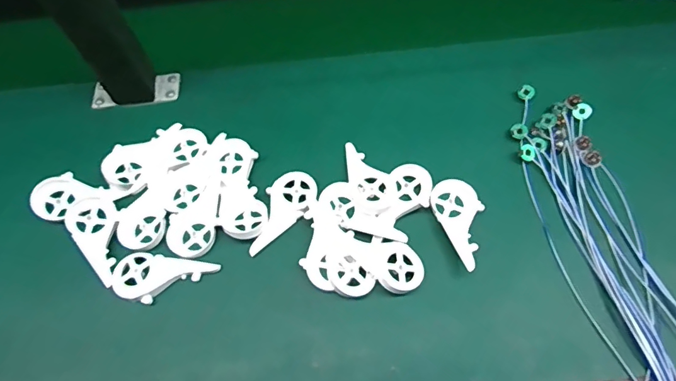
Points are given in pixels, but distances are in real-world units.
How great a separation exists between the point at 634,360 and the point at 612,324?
0.103 feet

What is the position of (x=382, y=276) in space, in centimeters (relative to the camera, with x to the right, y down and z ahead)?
(3.9, 7.6, 38.4)

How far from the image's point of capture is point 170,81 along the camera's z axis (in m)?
0.525

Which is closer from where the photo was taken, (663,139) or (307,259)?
(307,259)

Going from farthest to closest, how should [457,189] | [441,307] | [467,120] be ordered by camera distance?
[467,120], [457,189], [441,307]

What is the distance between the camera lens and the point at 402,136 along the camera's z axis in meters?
0.474

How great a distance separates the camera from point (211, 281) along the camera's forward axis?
1.341ft

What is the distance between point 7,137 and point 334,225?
40.4 cm

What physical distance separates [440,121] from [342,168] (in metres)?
0.126

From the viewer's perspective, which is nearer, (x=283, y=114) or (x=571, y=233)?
(x=571, y=233)

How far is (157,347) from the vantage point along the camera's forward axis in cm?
38.5

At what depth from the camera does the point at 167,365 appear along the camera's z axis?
0.377 m

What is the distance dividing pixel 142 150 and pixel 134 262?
12.8 centimetres

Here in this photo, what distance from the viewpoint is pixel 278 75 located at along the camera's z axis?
519 millimetres

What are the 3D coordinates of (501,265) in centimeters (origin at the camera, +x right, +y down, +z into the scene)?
(15.2, 7.0, 40.2)

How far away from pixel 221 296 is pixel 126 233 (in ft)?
0.391

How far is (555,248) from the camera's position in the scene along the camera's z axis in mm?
408

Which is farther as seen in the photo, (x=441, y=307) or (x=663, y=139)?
(x=663, y=139)

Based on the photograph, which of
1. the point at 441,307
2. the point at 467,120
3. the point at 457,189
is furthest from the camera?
the point at 467,120

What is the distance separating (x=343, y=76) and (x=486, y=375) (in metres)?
0.344

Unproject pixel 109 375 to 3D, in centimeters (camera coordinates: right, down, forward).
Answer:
(-19.7, 15.9, 37.5)

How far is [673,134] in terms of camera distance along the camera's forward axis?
1.524ft

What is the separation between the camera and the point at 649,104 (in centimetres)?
47.9
